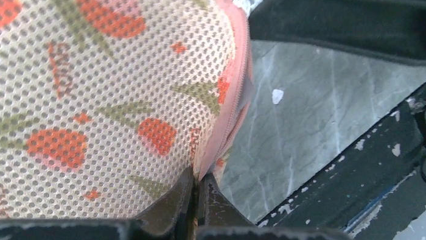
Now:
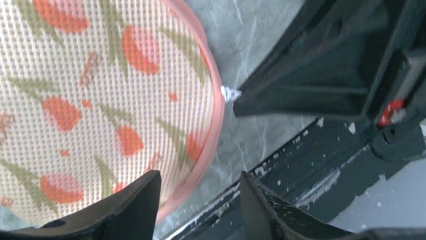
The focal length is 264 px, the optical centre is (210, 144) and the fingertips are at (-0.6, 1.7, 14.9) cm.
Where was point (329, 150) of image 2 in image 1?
[369, 178]
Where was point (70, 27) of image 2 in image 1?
out of view
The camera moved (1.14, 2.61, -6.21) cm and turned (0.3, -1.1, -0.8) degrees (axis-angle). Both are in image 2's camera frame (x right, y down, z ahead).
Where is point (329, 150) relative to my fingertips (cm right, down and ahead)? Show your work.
In image 1: (369, 178)
Lens distortion: small
Corrected for the turn = (369, 178) rotated by (-0.3, 1.1, 0.8) degrees = (376, 182)
Disparity in x = 376 - 329 = 47 px
Pixels from centre = 376 - 210 = 166 px
Depth = (focal length * move right - pixels from centre * move ahead) / disparity = (264 * 1.14 - 166 * (-6.21)) / 47 = (300.96 - (-1030.86)) / 47 = 1331.82 / 47 = 28.3 cm
Right of the camera = (x - centre x) * depth / focal length = (329 - 210) * 28.3 / 264 = 12.8 cm
Down from the camera = (y - centre y) * depth / focal length = (150 - 144) * 28.3 / 264 = 0.6 cm
From the fingertips = (right, down, depth) - fingertips = (12.8, 0.6, 28.3) - (-0.6, 1.7, 14.9) = (13.4, -1.1, 13.4) cm
Between the fingers? no
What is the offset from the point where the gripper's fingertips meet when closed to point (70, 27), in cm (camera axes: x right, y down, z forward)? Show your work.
In image 1: out of view, so can't triangulate
Estimated depth: about 14.8 cm
Right of the camera: about -8.0 cm
Down from the camera: about -6.7 cm
From the fingertips = (right, down, depth) - fingertips = (-8.0, -6.7, 14.8) - (-0.6, 1.7, 14.9) = (-7.4, -8.4, -0.1) cm
Between the fingers? no
